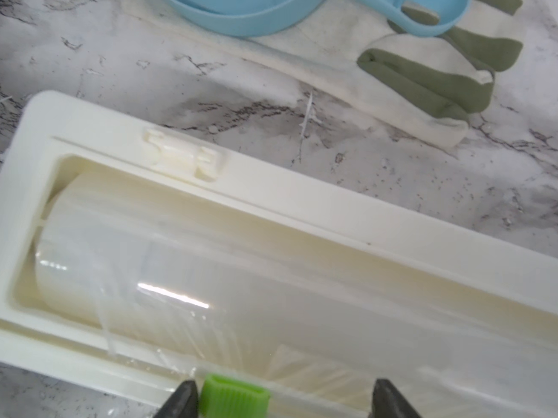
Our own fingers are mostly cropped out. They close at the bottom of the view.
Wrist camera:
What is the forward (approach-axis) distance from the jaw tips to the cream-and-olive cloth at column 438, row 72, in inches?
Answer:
approx. 5.9 inches
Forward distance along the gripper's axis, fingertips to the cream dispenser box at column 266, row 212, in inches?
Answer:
approx. 1.5 inches
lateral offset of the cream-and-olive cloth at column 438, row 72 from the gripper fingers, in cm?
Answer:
right by 10.2 centimetres
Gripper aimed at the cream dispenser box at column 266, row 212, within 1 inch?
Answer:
no
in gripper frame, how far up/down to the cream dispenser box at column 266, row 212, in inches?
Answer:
up by 1.9 inches
